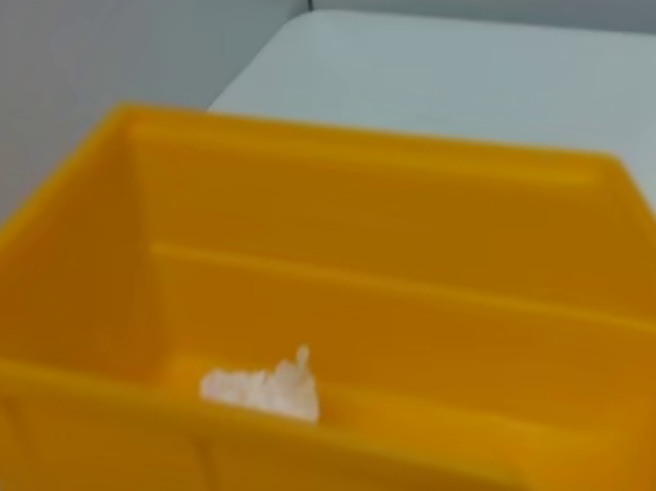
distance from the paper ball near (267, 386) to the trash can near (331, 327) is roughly 4.6 centimeters
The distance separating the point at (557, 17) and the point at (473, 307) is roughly 40.2 centimeters.
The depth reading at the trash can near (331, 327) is 43.6 centimeters.
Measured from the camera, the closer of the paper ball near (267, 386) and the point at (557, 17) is the paper ball near (267, 386).
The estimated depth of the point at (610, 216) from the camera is 36.8 centimeters.
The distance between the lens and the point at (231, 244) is 43.0 centimeters.
